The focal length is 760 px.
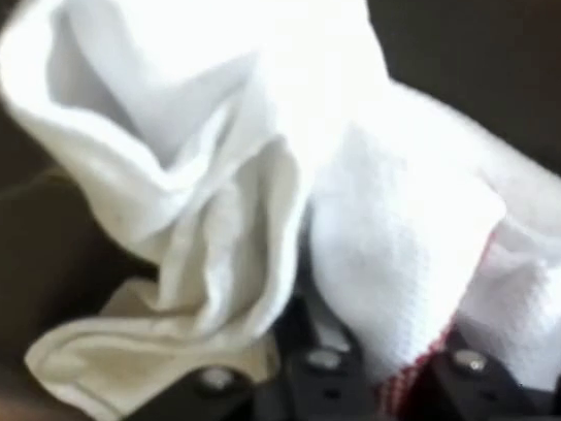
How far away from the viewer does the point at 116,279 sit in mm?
182

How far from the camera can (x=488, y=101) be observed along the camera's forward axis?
0.494 ft

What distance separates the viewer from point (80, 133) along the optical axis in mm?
135

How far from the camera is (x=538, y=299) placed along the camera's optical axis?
0.15 metres

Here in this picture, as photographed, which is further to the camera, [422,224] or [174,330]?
[174,330]

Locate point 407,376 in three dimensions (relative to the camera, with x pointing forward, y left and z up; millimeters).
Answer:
(138, -23, -30)

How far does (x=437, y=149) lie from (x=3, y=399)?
5.20 inches

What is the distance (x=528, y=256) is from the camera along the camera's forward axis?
151 millimetres

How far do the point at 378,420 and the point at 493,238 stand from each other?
0.194ft

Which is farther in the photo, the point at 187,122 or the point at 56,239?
the point at 56,239

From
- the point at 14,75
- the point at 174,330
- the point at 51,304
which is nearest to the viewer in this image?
the point at 14,75

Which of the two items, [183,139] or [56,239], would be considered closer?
[183,139]

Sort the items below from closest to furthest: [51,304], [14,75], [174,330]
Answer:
[14,75], [174,330], [51,304]

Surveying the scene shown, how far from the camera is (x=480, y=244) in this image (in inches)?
5.54

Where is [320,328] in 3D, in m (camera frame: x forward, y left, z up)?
(0.145, -0.007, -0.023)

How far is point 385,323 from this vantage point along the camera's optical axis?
135 mm

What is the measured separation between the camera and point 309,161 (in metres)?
0.14

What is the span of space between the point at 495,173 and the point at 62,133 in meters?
0.08

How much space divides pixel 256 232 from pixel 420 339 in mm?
36

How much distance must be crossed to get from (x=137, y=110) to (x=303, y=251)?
41 mm

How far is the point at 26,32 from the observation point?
13.0 cm

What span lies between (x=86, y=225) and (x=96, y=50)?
5.0 centimetres

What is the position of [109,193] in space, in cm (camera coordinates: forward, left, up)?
(14.4, 3.3, 0.3)
